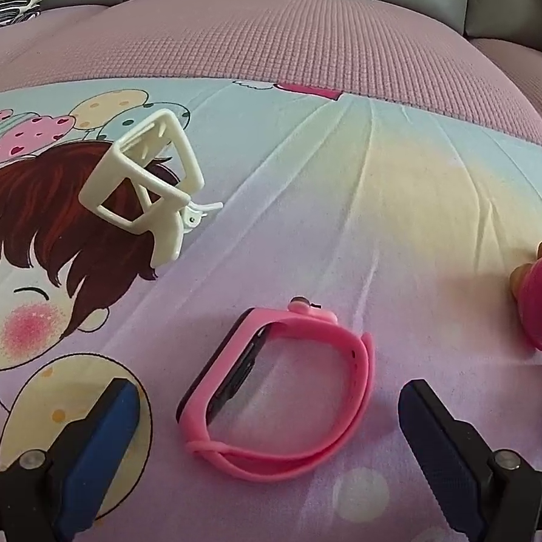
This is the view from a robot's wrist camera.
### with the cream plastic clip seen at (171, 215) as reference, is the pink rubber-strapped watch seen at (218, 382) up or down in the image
Down

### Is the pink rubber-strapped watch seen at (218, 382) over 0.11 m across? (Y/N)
N

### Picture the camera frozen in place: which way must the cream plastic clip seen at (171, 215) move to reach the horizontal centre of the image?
Right

